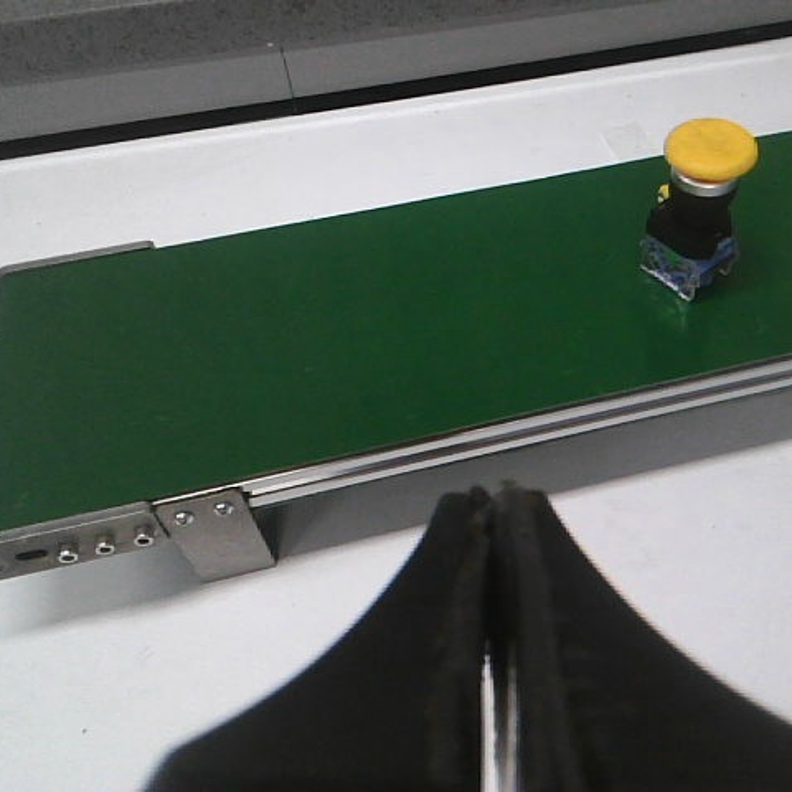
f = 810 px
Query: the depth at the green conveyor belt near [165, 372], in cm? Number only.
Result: 36.1
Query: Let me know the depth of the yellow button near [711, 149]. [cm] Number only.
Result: 32.6
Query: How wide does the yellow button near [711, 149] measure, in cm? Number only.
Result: 3.5
